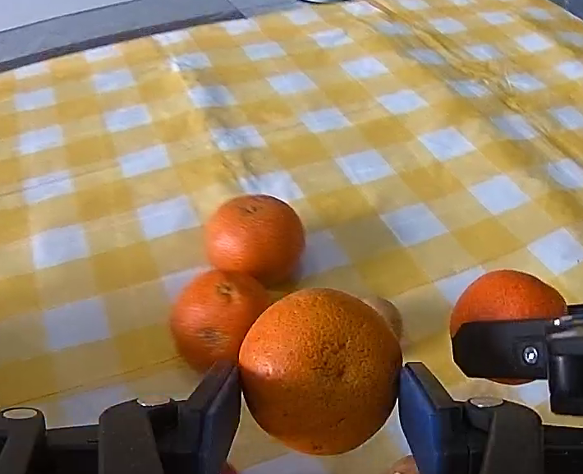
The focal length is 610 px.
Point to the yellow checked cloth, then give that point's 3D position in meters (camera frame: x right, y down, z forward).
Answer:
(488,143), at (0.130, -0.062, 0.390)

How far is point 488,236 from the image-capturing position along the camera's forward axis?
0.33 metres

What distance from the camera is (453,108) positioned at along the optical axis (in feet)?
1.38

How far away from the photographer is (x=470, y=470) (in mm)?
98

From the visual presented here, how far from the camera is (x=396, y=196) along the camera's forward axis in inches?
13.94

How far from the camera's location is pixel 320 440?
5.72 inches

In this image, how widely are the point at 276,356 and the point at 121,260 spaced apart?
0.19 metres

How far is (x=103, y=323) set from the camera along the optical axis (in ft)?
0.92

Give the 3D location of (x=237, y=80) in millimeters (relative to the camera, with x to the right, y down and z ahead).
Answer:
(-41, -117, 449)

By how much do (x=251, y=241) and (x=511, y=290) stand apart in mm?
123

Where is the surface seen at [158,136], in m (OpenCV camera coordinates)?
(-0.087, -0.065, 0.392)

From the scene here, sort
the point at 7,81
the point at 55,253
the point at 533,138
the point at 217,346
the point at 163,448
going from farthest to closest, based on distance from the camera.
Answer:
1. the point at 7,81
2. the point at 533,138
3. the point at 55,253
4. the point at 217,346
5. the point at 163,448

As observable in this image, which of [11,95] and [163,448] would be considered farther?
[11,95]

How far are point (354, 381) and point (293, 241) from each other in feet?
0.49

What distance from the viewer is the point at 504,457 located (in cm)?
8.2

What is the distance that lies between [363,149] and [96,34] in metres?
1.25

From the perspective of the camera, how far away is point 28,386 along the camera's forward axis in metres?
0.25

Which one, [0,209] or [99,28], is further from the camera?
[99,28]
